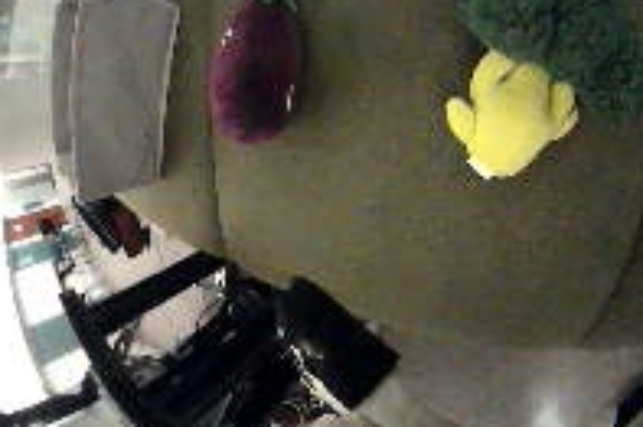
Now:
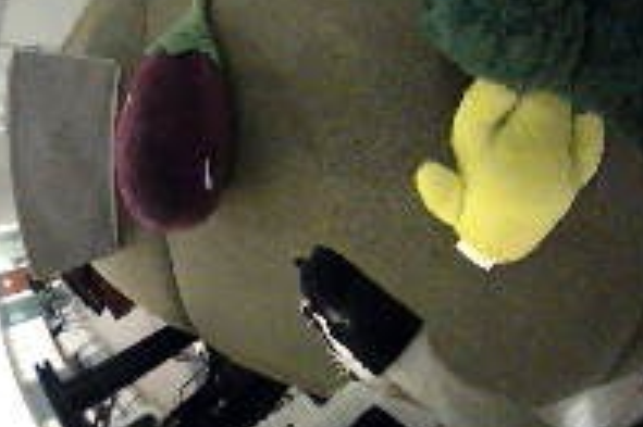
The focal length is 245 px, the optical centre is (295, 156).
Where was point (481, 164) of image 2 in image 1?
[488, 105]
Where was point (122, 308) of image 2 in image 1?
[140, 243]
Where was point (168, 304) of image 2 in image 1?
[206, 227]
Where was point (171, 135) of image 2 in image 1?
[267, 62]
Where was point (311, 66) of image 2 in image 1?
[369, 24]
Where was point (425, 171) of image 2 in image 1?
[450, 106]
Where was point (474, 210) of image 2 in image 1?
[482, 136]
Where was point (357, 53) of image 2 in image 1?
[406, 18]
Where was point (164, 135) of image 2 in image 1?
[263, 61]
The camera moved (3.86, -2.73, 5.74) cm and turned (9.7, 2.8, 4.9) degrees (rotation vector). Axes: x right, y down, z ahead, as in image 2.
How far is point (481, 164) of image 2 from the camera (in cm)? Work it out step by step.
Same point in image 1: (488, 105)
Lens distortion: too large to triangulate
Estimated depth ≈ 8.3 cm
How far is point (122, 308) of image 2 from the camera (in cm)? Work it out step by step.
Same point in image 1: (140, 243)
Lens distortion: too large to triangulate
Estimated depth ≈ 105.6 cm
